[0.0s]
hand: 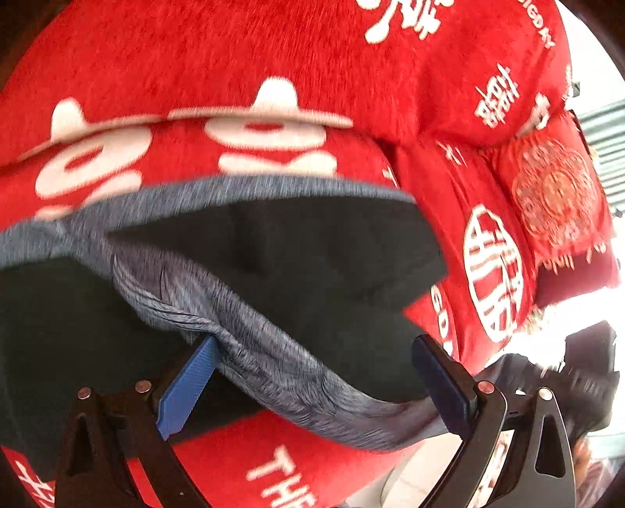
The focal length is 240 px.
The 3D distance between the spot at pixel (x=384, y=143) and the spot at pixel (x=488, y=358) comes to 41.4 cm.
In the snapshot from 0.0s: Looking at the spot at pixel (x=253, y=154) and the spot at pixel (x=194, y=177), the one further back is the spot at pixel (x=253, y=154).
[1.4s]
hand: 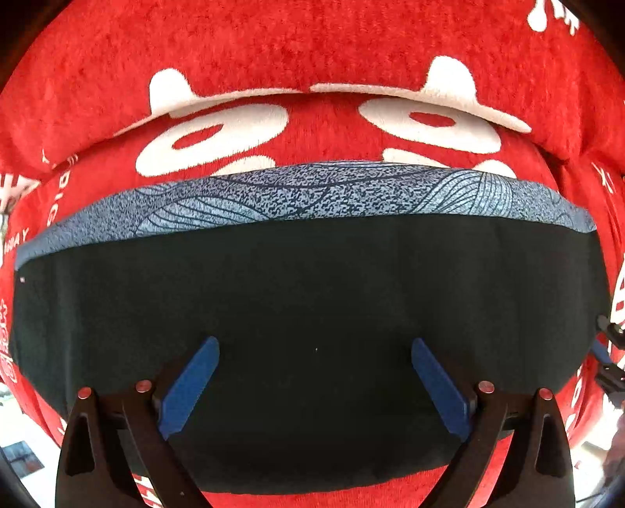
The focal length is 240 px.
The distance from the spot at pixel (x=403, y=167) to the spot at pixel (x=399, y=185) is 1.2 cm.
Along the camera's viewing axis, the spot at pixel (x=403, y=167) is 11.8 cm out.
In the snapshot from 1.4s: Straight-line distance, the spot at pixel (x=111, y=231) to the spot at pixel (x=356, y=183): 16.0 cm.
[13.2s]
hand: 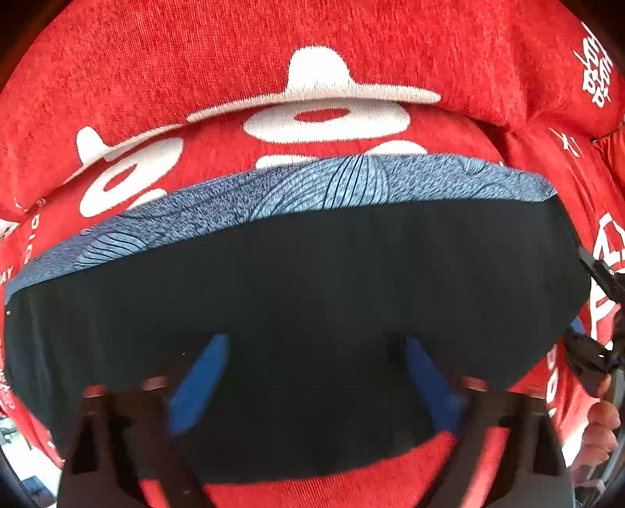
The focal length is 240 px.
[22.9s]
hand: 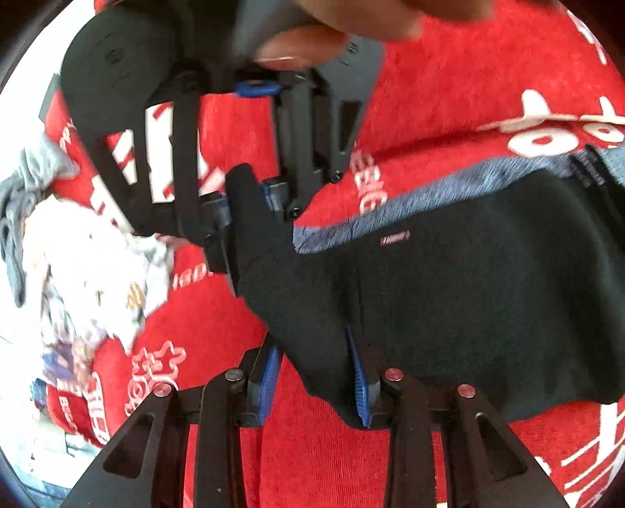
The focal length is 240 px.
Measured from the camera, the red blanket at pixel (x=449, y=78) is 17.7 cm away.
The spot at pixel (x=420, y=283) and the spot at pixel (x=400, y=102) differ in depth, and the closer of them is the spot at pixel (x=420, y=283).
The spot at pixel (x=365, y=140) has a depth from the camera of 25.8 cm.
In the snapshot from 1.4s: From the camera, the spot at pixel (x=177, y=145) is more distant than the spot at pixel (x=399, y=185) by 2.8 cm.
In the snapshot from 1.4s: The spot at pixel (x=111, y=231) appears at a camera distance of 12.0 cm.
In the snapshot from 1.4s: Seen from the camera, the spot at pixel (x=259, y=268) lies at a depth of 11.0 cm.
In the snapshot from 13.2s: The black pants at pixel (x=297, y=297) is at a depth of 10.9 cm.
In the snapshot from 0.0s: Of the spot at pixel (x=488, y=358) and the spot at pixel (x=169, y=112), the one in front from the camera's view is the spot at pixel (x=169, y=112).
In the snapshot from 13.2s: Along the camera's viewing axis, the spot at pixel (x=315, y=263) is 11.2 cm out.
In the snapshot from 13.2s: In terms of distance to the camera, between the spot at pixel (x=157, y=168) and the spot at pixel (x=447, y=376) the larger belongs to the spot at pixel (x=157, y=168).
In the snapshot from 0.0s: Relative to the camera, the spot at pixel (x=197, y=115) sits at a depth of 16.5 cm.
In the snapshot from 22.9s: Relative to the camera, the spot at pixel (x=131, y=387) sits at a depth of 28.0 cm.
